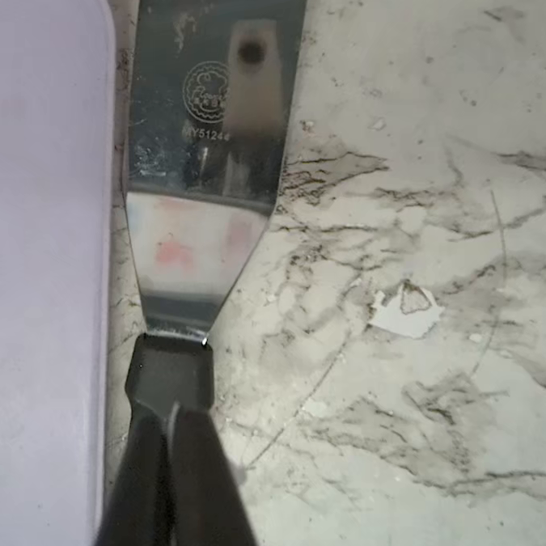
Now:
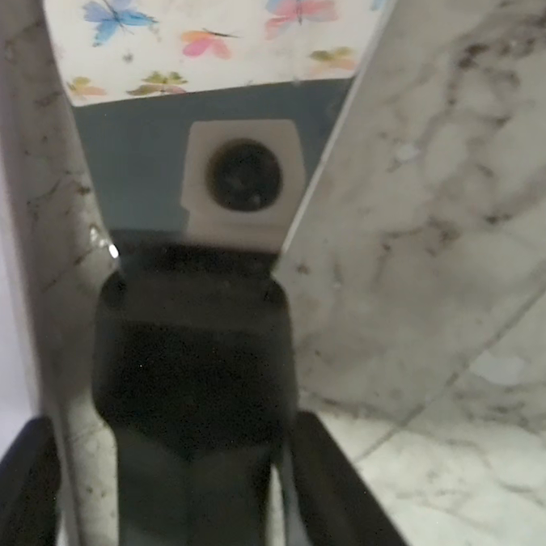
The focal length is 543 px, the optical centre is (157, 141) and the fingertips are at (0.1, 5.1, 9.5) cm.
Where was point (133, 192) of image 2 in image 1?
[159, 301]
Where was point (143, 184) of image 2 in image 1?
[163, 298]
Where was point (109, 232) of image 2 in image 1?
[144, 326]
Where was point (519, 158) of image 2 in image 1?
[315, 304]
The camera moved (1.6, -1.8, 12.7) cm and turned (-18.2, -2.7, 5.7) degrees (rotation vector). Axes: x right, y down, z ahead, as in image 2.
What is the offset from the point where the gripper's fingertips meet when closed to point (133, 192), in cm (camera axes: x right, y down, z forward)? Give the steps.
In image 1: (159, 301)
Lens distortion: small, but non-square pixels can throw off triangulation
Depth ≈ 8.1 cm
Right of the camera = (x - centre x) × depth / focal length = (133 - 157) × 8.1 / 543 = -0.4 cm
Down from the camera = (y - centre y) × depth / focal length = (192 - 141) × 8.1 / 543 = 0.8 cm
From the fingertips = (right, down, depth) - fingertips = (-0.4, 0.8, 8.1) - (0.1, 5.1, 9.5) = (-0.5, -4.3, -1.4) cm
Between the fingers? no
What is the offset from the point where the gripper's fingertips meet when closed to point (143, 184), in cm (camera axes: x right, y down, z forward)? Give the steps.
In image 1: (163, 298)
Lens distortion: small, but non-square pixels can throw off triangulation
Depth ≈ 8.0 cm
Right of the camera = (x - centre x) × depth / focal length = (143 - 157) × 8.0 / 543 = -0.2 cm
Down from the camera = (y - centre y) × depth / focal length = (184 - 141) × 8.0 / 543 = 0.6 cm
From the fingertips = (right, down, depth) - fingertips = (-0.2, 0.6, 8.0) - (0.1, 5.1, 9.5) = (-0.3, -4.5, -1.5) cm
Between the fingers? no
